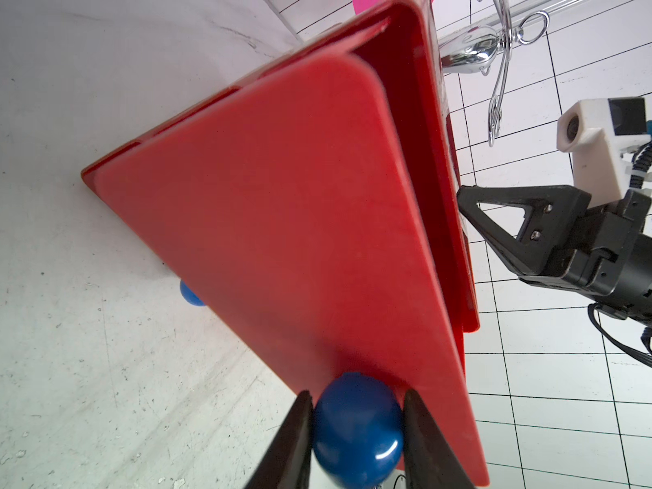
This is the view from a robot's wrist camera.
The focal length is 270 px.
The 3D distance between the point at column 626, row 116 and the point at column 245, row 193 comes to 28.1 cm.
Between the point at column 583, row 411 and the point at column 245, row 193, the one closer to the camera is the point at column 245, row 193.
The point at column 62, row 432 is at a depth of 16.8 cm.
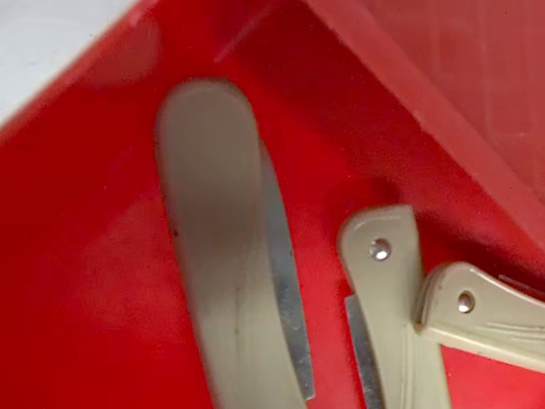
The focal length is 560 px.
The 3D distance between the point at column 283, row 237 and the point at column 513, row 84 comes to 7.2 cm.
Between the point at column 283, row 237 and the point at column 542, row 49, the one closer to the camera is the point at column 542, row 49.
The point at column 157, row 131 is at a depth of 15.2 cm.
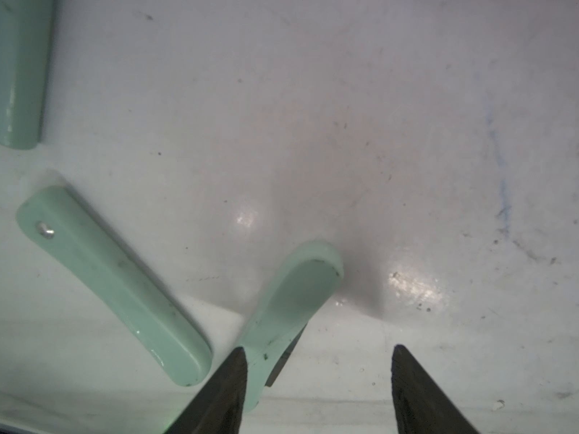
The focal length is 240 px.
The 3D distance between the point at column 287, row 179 and the point at column 139, row 255 comes to 6.9 cm.
Between the point at column 87, row 262 and the point at column 551, row 100, the one closer to the camera is the point at column 551, row 100.
The point at column 516, row 324 is at a depth of 9.5 cm.
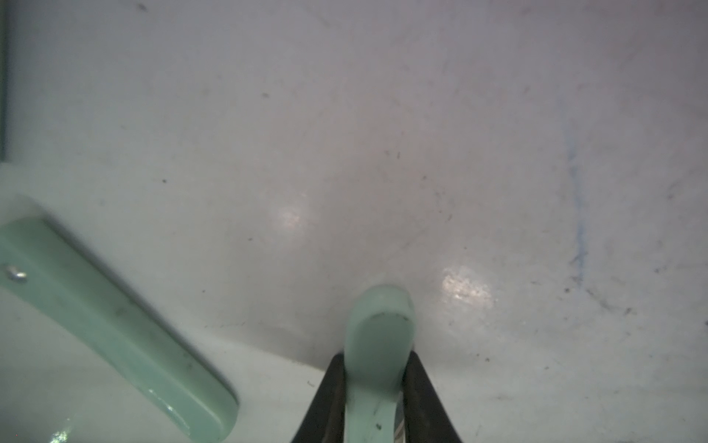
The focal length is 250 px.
The 3D distance between the point at column 620, row 385 and the point at column 344, row 405 comes to 10.7 cm.
Between the point at column 620, row 385 and the point at column 292, row 257, the one closer to the camera is the point at column 292, row 257.
The point at column 307, row 335 is at a depth of 8.8 cm.
